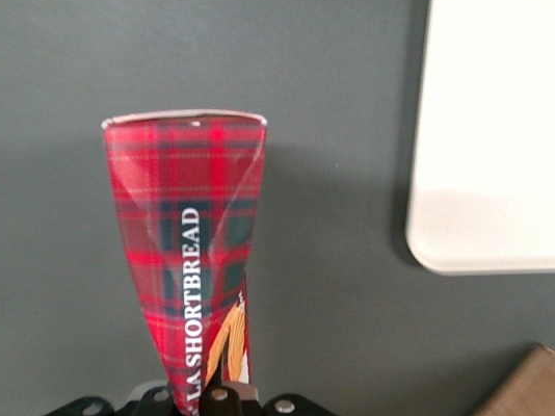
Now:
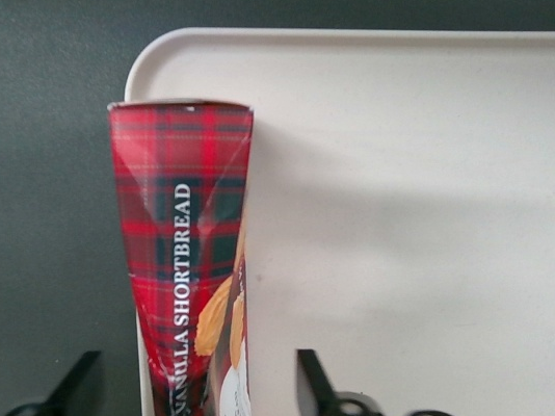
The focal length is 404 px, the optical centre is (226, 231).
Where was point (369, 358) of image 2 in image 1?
out of view
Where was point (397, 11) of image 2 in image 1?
out of view
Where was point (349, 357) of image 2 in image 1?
out of view
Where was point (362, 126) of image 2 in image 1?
out of view
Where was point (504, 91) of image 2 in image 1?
out of view
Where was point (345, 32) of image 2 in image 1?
out of view
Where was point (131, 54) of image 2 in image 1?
out of view
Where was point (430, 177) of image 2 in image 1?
out of view
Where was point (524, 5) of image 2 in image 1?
out of view
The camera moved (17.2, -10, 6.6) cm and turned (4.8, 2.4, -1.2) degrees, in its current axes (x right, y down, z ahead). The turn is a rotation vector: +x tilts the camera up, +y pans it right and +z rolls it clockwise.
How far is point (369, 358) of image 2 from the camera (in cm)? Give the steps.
In image 1: out of view, so can't triangulate
Estimated depth ~ 24.2 cm
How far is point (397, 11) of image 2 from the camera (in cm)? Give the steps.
In image 1: out of view, so can't triangulate
Estimated depth ~ 20.3 cm
